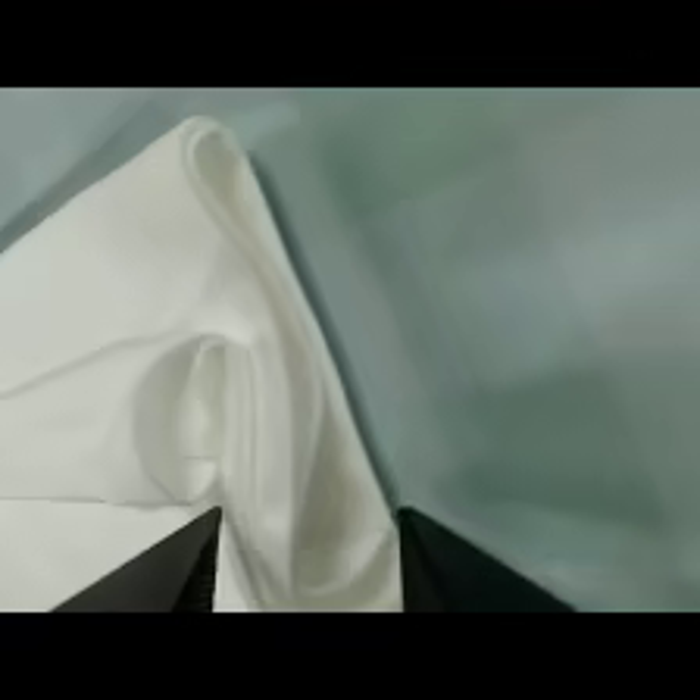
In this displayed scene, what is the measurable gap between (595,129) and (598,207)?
13 mm

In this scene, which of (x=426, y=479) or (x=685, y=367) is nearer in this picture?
(x=685, y=367)

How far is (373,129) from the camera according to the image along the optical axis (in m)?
0.151

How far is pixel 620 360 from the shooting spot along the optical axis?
0.446ft

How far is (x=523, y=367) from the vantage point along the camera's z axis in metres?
0.150

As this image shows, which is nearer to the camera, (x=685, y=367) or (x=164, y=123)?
(x=685, y=367)

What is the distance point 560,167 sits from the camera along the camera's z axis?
0.423 ft

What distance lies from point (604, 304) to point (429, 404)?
50mm

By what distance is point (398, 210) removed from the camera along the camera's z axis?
0.509 feet

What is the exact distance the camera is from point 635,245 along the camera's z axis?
0.126m

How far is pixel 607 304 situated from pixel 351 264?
60 millimetres

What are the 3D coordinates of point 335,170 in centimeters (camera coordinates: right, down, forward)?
(0.7, -5.0, 16.2)

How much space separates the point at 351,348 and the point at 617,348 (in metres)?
0.065

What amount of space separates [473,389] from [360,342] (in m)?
0.031

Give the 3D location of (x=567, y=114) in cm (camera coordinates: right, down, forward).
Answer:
(4.6, -4.8, 12.5)

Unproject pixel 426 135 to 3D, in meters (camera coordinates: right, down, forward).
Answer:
(0.025, -0.051, 0.144)

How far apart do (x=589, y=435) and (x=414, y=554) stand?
52 mm

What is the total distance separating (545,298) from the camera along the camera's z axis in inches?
5.55

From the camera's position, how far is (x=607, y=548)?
0.154 m

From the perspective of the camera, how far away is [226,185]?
0.176m
